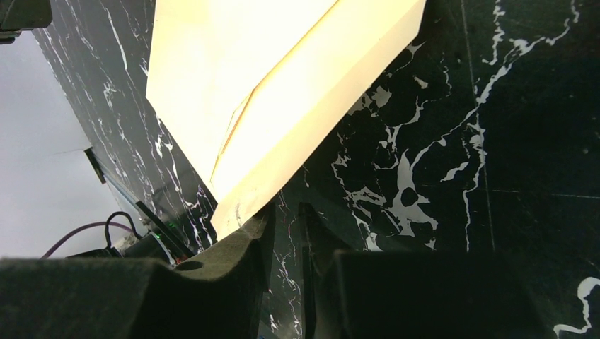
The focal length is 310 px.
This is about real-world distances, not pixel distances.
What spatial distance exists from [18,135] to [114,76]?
405 mm

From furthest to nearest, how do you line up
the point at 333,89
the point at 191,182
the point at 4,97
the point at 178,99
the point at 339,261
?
the point at 4,97 → the point at 191,182 → the point at 178,99 → the point at 333,89 → the point at 339,261

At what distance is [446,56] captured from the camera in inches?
3.44

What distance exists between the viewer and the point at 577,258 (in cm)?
9.0

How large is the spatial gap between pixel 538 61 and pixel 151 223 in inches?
22.17

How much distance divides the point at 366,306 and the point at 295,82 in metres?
0.114

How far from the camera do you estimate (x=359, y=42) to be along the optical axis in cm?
10.2

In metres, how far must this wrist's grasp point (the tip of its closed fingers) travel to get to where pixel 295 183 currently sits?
0.025

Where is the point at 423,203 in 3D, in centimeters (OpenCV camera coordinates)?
(4.7, 1.2, 11.8)

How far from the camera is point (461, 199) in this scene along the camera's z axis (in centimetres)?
10.6

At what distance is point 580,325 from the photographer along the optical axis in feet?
0.324

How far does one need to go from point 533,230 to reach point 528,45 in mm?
56

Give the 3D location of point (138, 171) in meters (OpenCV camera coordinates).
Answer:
(-0.224, -0.002, 0.422)

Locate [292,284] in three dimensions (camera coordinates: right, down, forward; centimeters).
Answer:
(-0.6, 9.0, 24.5)

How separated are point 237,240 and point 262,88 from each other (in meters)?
0.082

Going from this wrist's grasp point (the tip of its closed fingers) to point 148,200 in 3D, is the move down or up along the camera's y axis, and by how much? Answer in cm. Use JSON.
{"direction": "down", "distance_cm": 2.6}

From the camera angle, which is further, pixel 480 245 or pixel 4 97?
pixel 4 97

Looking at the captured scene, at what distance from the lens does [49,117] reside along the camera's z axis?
56.1 cm

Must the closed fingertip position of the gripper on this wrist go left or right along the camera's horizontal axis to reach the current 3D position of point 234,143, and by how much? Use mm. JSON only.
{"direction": "left", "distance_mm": 33}

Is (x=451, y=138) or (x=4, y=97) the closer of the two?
(x=451, y=138)

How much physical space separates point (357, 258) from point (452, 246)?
0.101 m

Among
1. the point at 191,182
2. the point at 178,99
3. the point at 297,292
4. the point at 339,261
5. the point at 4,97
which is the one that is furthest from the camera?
the point at 4,97

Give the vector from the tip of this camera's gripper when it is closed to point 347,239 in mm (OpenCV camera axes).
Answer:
(33, 18, 15)

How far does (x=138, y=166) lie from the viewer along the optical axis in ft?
1.342

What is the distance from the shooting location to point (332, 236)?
0.322ft

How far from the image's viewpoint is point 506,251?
0.340ft

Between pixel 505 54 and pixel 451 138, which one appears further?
pixel 451 138
